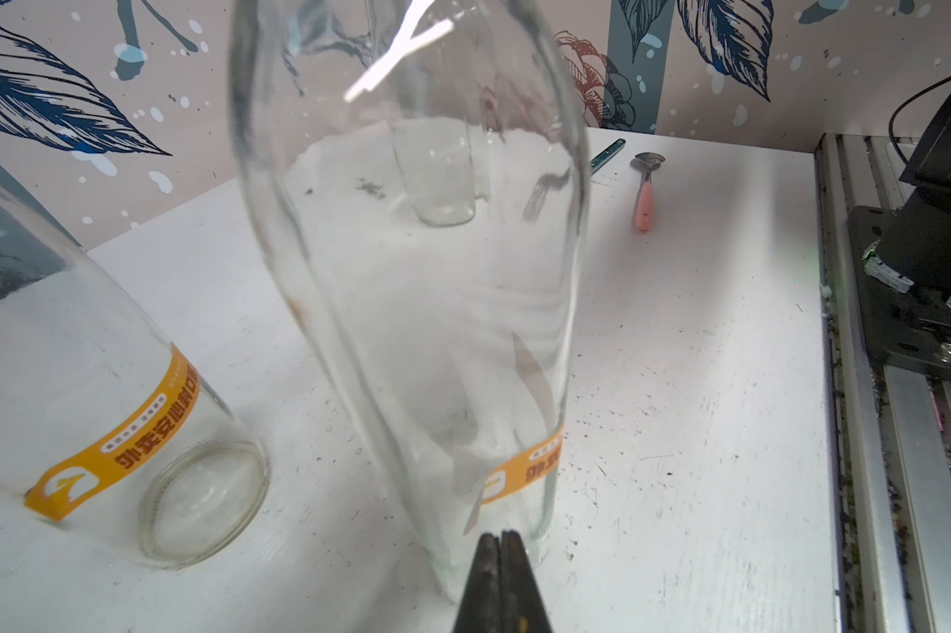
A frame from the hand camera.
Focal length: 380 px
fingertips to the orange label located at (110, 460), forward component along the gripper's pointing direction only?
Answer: 4.6 cm
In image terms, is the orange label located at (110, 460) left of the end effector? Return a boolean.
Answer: True
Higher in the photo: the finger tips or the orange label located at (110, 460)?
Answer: The orange label located at (110, 460)
